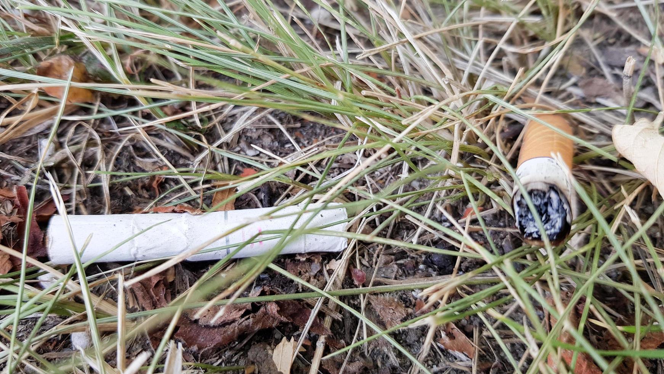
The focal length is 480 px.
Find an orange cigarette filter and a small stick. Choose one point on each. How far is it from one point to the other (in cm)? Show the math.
Orange cigarette filter: at (545, 181), depth ≈ 6.8 cm
Small stick: at (628, 81), depth ≈ 7.8 cm
Difference across the image ≈ 2.4 cm
Depth difference = 7.8 − 6.8 = 1.0 cm
Distance = √(difference across the image² + depth difference²) = √(2.4² + 1.0²) = 2.6 cm
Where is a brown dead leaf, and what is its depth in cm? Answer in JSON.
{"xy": [227, 331], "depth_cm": 7.4}
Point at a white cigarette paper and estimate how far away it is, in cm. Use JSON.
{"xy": [190, 235], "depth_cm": 8.0}
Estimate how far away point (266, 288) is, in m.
0.08
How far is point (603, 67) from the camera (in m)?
0.10
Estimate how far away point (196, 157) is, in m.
0.09
